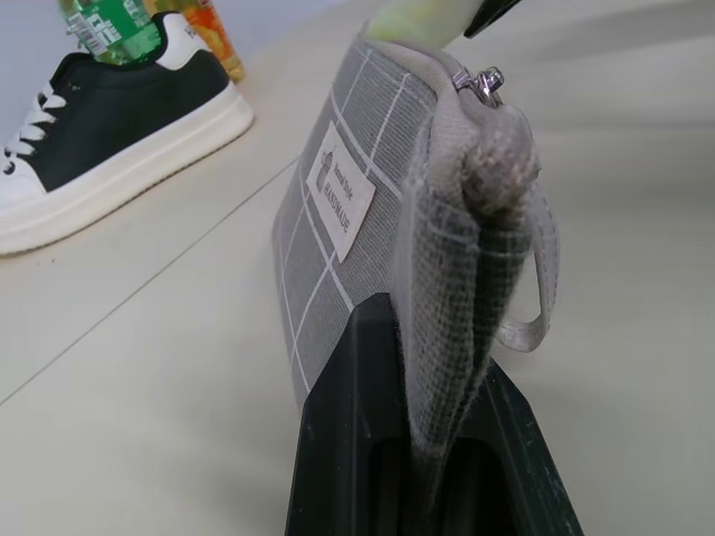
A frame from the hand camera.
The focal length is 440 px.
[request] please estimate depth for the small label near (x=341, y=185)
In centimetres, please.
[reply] 13.6 centimetres
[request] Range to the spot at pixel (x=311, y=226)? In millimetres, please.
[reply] 153 millimetres
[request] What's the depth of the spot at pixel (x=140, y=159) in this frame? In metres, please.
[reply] 0.365 metres
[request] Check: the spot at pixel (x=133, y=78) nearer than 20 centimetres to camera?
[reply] no
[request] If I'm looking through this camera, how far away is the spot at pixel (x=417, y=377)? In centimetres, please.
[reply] 6.1 centimetres
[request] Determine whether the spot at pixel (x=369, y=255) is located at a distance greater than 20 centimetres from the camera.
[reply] no
